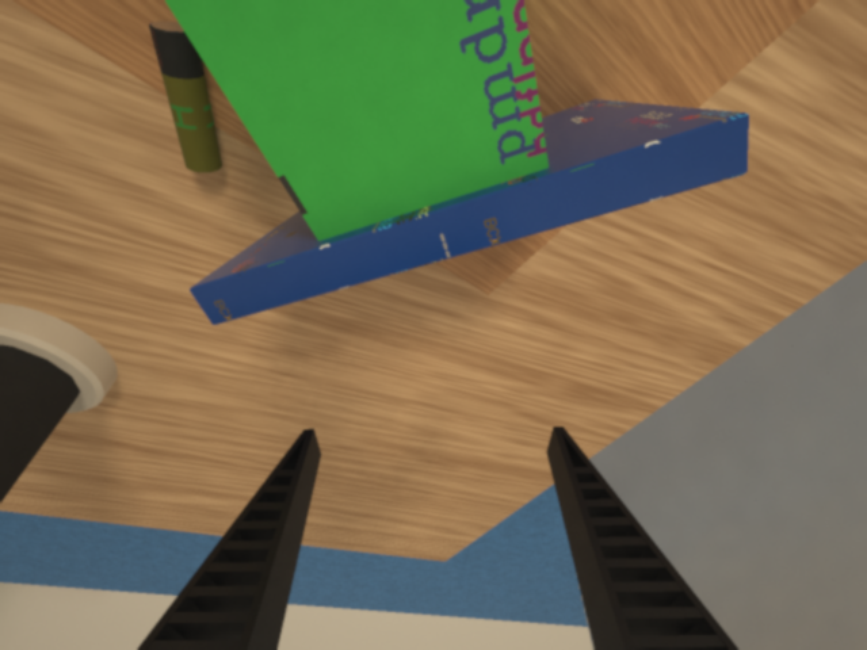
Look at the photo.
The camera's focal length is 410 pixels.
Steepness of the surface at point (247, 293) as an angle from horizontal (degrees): 16
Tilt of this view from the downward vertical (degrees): 45
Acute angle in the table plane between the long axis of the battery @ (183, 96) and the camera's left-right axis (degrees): 80
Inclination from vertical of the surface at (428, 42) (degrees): 90
